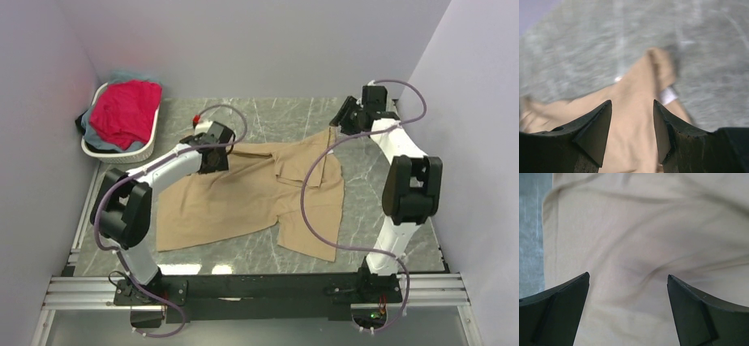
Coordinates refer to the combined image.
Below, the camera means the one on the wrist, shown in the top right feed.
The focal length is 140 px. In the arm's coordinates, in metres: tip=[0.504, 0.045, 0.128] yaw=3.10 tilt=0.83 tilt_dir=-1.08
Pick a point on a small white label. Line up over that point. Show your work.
Small white label: pixel (668, 95)
Going straight down, the gripper lands at: (665, 85)
Offset right in the image ≈ 0.004 m
Offset up in the image ≈ -0.018 m
Image right, in the arm's axes = (cos(yaw), sin(yaw)) = (cos(3.10), sin(3.10)) = (-0.999, 0.042)
Image up, in the arm's axes = (-sin(yaw), cos(yaw)) = (-0.042, -0.999)
Move = offset right · image right + offset up · image up = 0.004 · (-0.999, 0.042) + (-0.018) · (-0.042, -0.999) = (-0.003, 0.018) m
Target = tip + move = (0.504, 0.045) + (-0.003, 0.018) = (0.501, 0.063) m
Distance to move = √((-0.003)² + 0.018²) = 0.018 m
Lined up before the move (within 0.02 m)? 0.018 < 0.02, so yes
